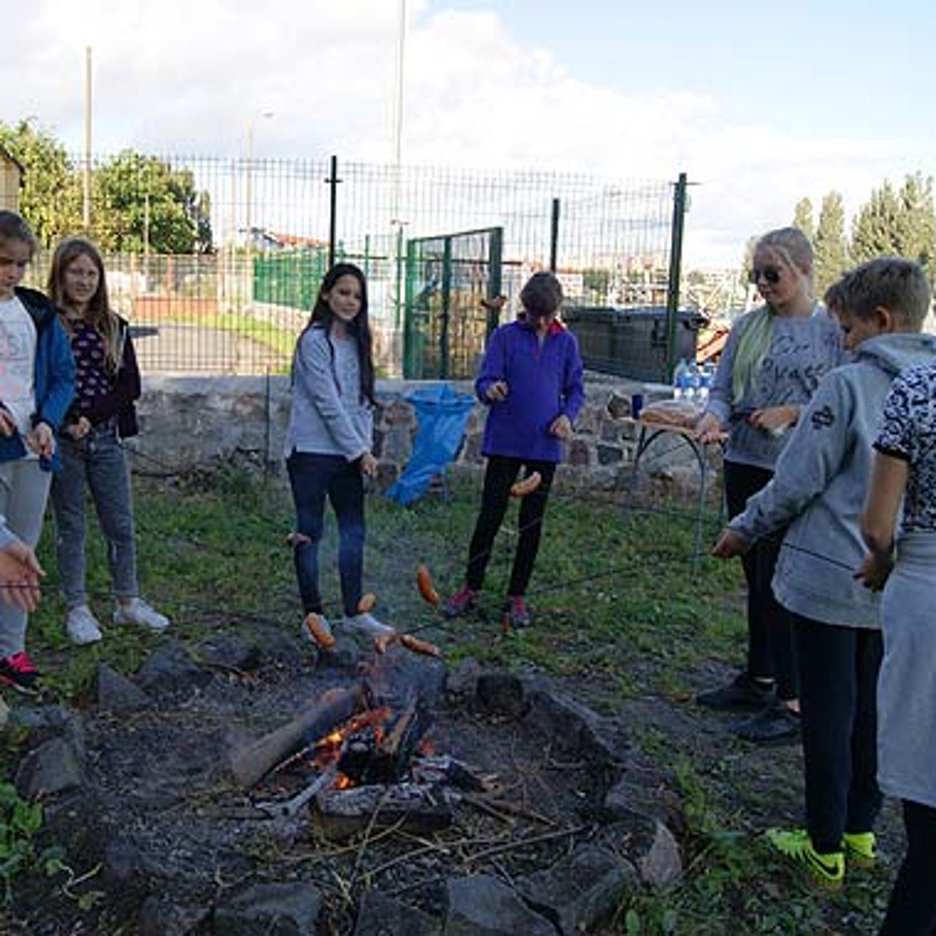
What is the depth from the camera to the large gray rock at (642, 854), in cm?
312.5
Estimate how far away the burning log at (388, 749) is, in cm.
363.3
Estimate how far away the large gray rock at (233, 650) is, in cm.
473.4
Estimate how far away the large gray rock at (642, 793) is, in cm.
339.3
